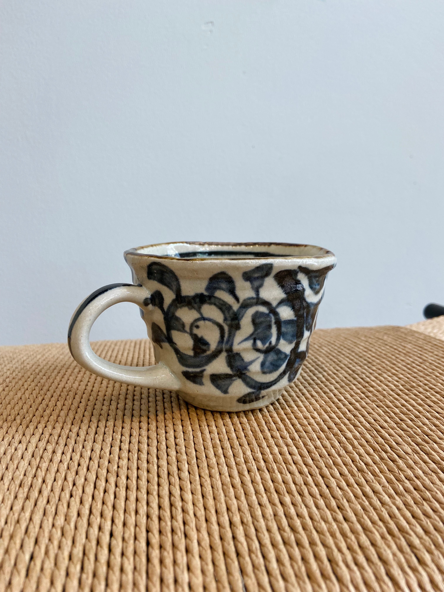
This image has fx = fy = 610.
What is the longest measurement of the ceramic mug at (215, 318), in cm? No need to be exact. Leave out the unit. 12
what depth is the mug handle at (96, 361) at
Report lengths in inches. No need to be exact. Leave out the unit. 11
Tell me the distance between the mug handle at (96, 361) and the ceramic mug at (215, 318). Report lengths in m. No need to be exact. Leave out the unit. 0.06
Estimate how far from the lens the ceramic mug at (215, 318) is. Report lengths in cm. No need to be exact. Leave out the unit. 27
